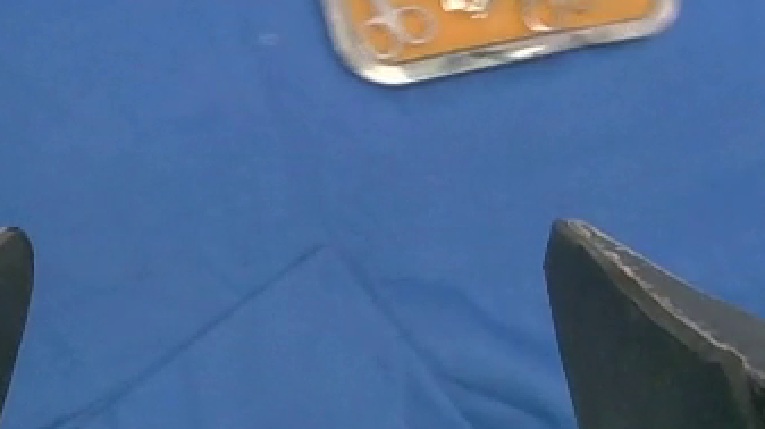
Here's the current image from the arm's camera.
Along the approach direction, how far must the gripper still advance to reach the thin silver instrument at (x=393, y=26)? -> 0.340 metres
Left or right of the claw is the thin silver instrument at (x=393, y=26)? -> right
